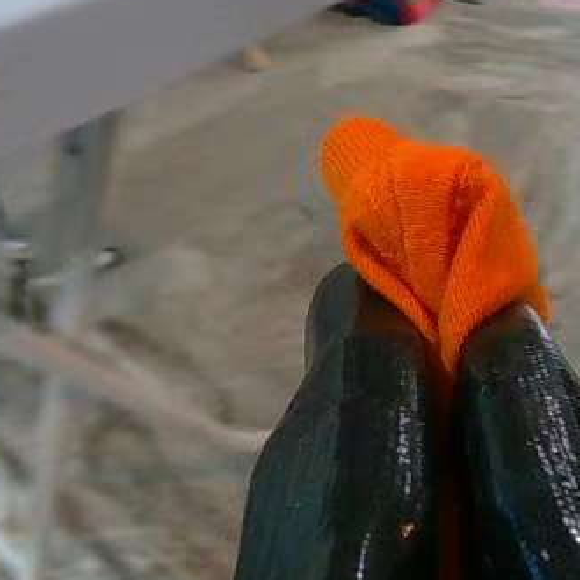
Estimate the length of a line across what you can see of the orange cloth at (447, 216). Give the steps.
Real span ~ 1.9 cm
Opposite edges: (357, 270), (502, 184)
Span in the image = sqrt((502 - 357)**2 + (270 - 184)**2) = 169 px
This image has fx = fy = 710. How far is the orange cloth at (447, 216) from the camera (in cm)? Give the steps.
Distance = focal length * real span / span in the image = 710 * 1.9 / 169 = 8.0 cm
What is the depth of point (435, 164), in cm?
7.9
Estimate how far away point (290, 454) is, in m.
0.06
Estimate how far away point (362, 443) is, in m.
0.06
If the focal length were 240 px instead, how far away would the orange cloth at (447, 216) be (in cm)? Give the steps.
Distance = focal length * real span / span in the image = 240 * 1.9 / 169 = 2.7 cm
